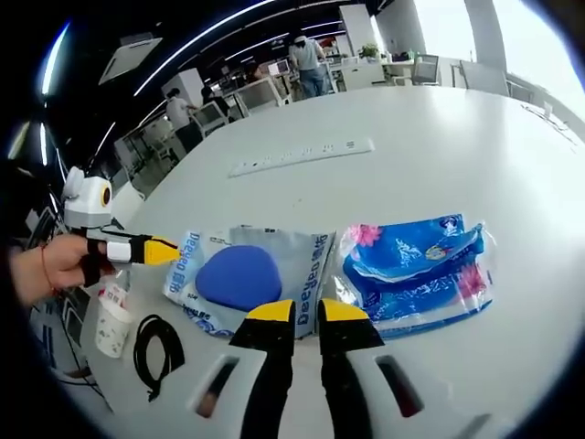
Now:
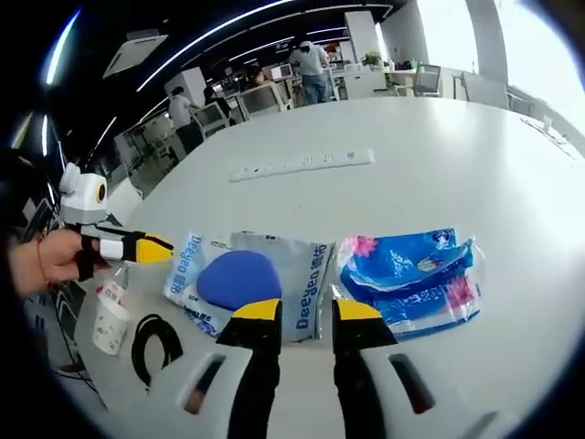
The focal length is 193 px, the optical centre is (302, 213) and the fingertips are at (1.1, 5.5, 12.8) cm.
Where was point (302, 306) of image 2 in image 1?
[302, 301]
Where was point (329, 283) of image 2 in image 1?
[331, 274]
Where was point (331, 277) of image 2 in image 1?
[332, 268]
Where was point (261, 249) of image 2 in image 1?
[260, 242]
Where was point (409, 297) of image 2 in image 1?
[417, 288]
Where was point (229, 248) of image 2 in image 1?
[228, 243]
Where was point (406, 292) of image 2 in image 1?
[414, 282]
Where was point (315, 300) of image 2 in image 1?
[315, 293]
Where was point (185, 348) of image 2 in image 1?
[185, 348]
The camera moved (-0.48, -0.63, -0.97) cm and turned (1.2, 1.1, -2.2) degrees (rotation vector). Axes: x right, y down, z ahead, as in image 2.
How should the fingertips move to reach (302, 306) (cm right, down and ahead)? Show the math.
Match in image 1: (302, 301)
Lens distortion: small
With the camera's turn undone = (302, 301) rotated by (-1.2, -1.1, 2.2) degrees = (295, 306)
Disparity in x = 295 - 302 = -7 px, too small to triangulate
Estimated depth ~ 15.3 cm
Right of the camera ~ 0.0 cm
Down from the camera ~ 8.1 cm
From the fingertips = (right, down, depth) - fingertips = (0.0, 8.1, 15.3) - (1.1, 5.5, 12.8) = (-1.1, 2.6, 2.5) cm
Between the fingers? no
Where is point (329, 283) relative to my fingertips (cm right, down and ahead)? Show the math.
Match in image 1: (331, 274)
Lens distortion: small
With the camera's turn undone = (331, 274) rotated by (-1.2, -1.1, 2.2) degrees = (325, 279)
Disparity in x = 325 - 329 = -4 px, too small to triangulate
Estimated depth ~ 15.1 cm
Right of the camera ~ 2.2 cm
Down from the camera ~ 5.8 cm
From the fingertips = (right, down, depth) - fingertips = (2.2, 5.8, 15.1) - (1.1, 5.5, 12.8) = (1.1, 0.3, 2.3) cm
Between the fingers? no
